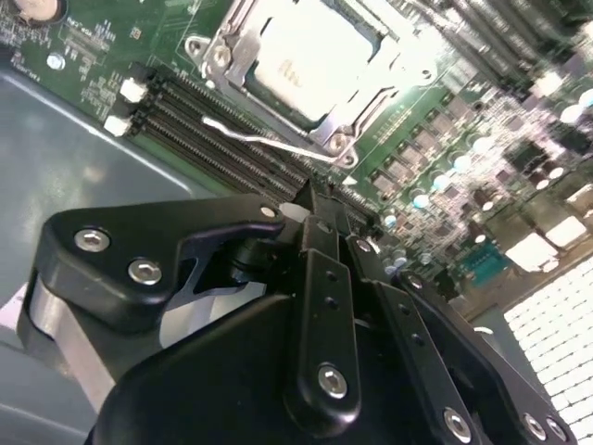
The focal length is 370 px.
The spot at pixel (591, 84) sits 17.0 centimetres from the camera.
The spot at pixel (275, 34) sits 16.0 centimetres from the camera.
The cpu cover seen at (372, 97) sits 17.5 centimetres from the camera.
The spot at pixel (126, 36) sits 16.9 centimetres from the camera.
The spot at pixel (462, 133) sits 18.7 centimetres from the camera.
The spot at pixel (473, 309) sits 22.0 centimetres from the camera.
